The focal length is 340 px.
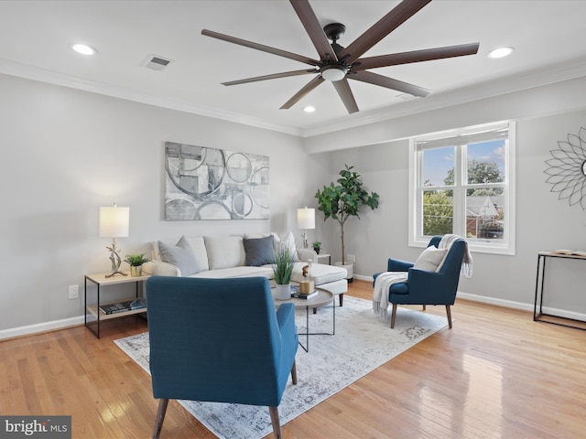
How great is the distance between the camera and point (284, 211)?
222 inches

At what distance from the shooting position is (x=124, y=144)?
12.8ft

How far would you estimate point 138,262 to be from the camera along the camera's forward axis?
141 inches

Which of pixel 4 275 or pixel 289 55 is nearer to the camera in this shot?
pixel 289 55

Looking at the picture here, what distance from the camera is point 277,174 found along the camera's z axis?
5512 mm

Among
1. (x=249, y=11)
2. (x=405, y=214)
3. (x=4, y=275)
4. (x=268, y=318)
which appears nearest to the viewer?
(x=268, y=318)

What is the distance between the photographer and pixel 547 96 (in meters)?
3.46

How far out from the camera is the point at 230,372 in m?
1.67

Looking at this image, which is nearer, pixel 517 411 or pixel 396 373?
pixel 517 411

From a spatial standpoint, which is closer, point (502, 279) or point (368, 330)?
point (368, 330)

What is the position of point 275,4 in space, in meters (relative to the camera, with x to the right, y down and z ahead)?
(-0.12, -1.44, 2.24)

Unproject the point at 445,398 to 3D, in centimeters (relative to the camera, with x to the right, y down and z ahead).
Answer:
(100, 118, 221)

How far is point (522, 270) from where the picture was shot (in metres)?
4.18

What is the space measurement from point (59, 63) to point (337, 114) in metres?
3.34

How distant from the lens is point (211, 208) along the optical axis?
464 cm

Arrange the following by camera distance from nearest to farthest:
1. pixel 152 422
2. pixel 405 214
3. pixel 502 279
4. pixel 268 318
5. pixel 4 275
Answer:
pixel 268 318 → pixel 152 422 → pixel 4 275 → pixel 502 279 → pixel 405 214

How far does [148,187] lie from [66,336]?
180 centimetres

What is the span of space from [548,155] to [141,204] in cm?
487

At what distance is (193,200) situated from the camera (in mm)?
4473

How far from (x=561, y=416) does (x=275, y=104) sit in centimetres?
406

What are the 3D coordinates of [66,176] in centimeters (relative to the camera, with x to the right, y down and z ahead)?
(-237, -46, 353)

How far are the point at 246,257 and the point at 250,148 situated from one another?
5.60ft

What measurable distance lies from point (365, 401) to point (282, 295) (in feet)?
3.56
